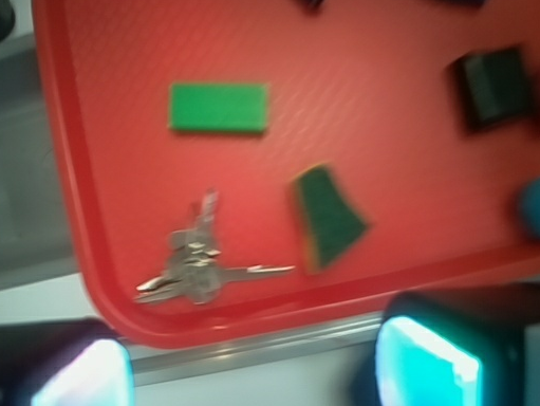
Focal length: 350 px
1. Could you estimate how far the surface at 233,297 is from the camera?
It's about 23.4 centimeters away.
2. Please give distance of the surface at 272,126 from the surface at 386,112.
About 7.8 centimeters.
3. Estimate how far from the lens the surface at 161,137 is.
24.5 centimeters or so.
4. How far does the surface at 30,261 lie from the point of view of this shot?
24.9 centimeters, roughly.
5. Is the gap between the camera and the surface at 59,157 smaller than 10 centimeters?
no
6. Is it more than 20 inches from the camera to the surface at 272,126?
no
